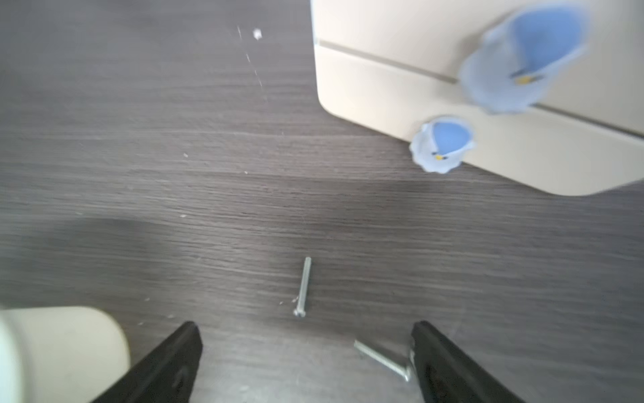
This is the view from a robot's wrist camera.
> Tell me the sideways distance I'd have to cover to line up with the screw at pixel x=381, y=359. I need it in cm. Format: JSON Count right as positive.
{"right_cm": 4}
